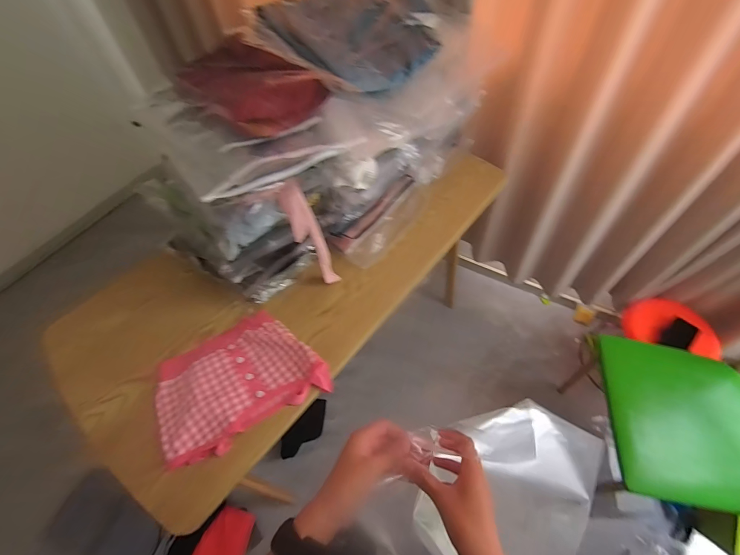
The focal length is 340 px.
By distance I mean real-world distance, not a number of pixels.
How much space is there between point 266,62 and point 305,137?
239 millimetres

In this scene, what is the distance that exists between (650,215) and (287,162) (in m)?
1.031

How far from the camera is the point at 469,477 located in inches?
13.49

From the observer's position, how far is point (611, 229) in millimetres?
1077

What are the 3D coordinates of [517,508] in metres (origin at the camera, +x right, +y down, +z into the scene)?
(0.221, 0.346, 0.509)

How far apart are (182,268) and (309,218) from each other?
441 mm

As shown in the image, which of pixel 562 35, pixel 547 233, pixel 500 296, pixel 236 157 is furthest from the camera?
pixel 500 296

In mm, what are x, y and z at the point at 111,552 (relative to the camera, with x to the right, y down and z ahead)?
(-879, 934, 1154)

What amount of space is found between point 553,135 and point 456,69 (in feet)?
1.081

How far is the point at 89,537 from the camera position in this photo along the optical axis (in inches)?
44.43

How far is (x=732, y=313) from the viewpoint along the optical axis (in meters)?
1.097

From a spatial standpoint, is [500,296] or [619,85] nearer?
[619,85]

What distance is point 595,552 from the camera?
1.093 metres

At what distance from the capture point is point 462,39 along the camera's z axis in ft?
2.722

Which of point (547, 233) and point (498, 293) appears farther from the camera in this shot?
point (498, 293)

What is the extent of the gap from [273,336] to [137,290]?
0.391 metres

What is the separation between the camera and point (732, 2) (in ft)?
1.950

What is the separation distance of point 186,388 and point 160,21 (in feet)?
4.899

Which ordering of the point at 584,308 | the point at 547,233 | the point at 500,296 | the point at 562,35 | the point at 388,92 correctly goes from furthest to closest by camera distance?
the point at 500,296 > the point at 584,308 > the point at 547,233 > the point at 562,35 > the point at 388,92

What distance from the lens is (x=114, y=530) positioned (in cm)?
115.5

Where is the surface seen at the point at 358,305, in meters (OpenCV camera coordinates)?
(-0.027, 0.066, 0.787)

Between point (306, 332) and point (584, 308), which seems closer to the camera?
point (306, 332)

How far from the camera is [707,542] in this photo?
0.767 metres
